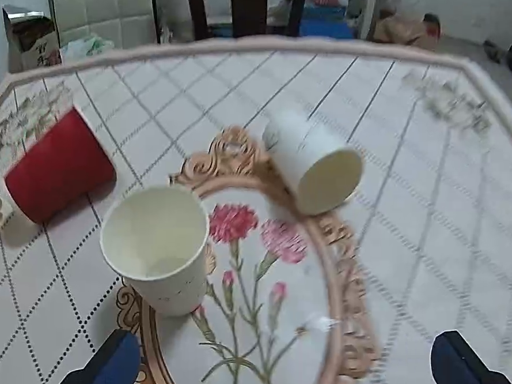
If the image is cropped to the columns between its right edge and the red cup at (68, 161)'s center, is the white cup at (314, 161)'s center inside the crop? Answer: yes
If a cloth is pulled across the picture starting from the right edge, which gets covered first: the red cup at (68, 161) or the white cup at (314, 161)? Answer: the white cup
